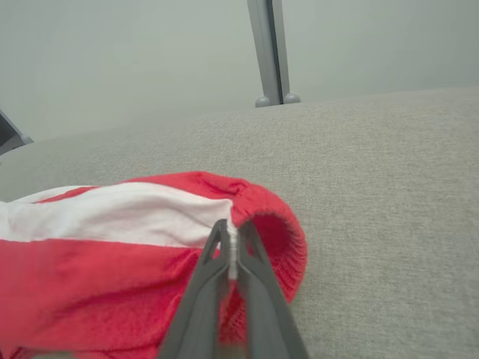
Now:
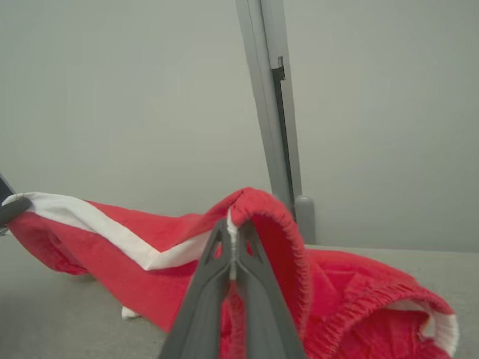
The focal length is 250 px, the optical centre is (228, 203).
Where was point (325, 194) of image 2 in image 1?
[310, 93]
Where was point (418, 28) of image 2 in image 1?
out of view
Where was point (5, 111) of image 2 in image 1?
out of view
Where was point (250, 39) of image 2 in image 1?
out of view
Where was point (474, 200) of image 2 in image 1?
[431, 86]
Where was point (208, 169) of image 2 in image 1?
[205, 79]
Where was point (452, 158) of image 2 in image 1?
[414, 47]
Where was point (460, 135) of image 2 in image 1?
[420, 24]
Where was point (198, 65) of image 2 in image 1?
out of view
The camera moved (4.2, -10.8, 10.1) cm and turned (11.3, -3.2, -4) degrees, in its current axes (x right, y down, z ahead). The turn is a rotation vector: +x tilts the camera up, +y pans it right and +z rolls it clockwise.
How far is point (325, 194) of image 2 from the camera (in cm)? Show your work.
Match in image 1: (310, 93)
Lens distortion: small
Without the rotation = (310, 93) rotated by (-11.3, 3.2, 4) degrees = (326, 152)
Parallax in y = 152 − 194 = -42 px
Pixels from centre = 152 − 203 = -51 px
Depth = (focal length × move down − pixels from centre × move ahead) ÷ parallax = (250 × (-10.8) − (-51) × 10.1) ÷ (-42) = (-2700 − (-515.1)) ÷ (-42) = -2184.9 ÷ (-42) = 52.0 cm
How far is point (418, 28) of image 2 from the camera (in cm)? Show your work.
Match in image 1: out of view, so can't triangulate
Estimated depth ≈ 32.0 cm
